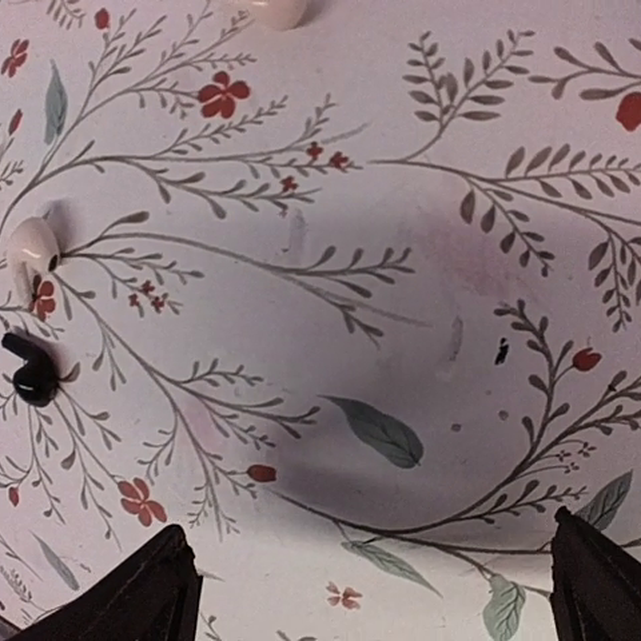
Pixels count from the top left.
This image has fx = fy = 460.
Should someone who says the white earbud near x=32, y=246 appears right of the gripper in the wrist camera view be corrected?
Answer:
yes
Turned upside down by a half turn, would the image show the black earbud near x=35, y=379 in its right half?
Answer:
yes
